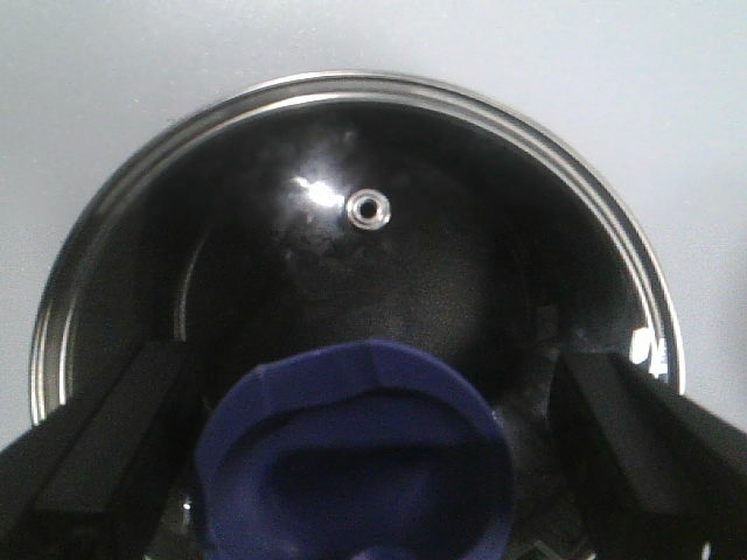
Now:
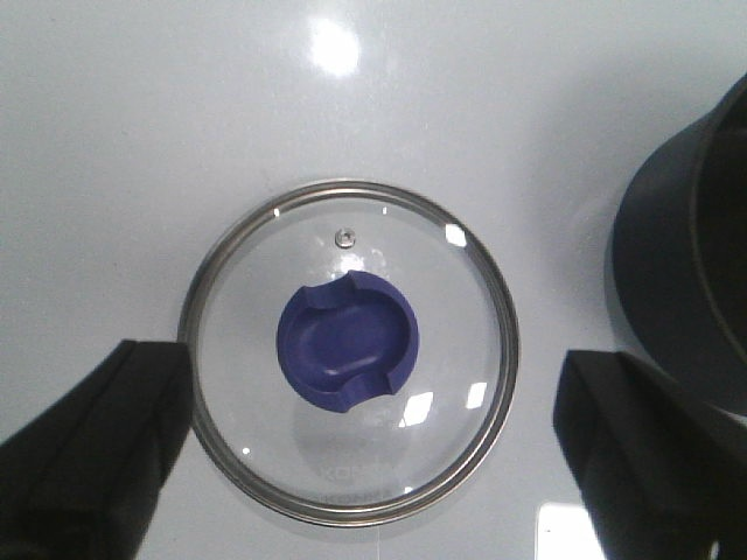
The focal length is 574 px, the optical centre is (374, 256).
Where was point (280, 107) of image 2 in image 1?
out of view
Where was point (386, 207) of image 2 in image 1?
out of view
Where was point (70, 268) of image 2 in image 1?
out of view
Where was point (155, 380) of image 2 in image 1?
on the gripper
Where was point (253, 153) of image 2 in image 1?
out of view
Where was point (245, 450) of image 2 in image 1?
out of view
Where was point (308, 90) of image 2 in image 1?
out of view
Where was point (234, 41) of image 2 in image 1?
out of view
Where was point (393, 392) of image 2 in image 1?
out of view
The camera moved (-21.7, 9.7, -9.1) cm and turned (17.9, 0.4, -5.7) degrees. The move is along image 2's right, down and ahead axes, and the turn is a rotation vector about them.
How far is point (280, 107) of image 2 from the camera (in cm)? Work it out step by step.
In image 1: out of view, so can't triangulate
Depth by eye: about 32.1 cm
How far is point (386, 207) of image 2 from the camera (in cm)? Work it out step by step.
In image 1: out of view, so can't triangulate
Depth by eye: about 31.3 cm
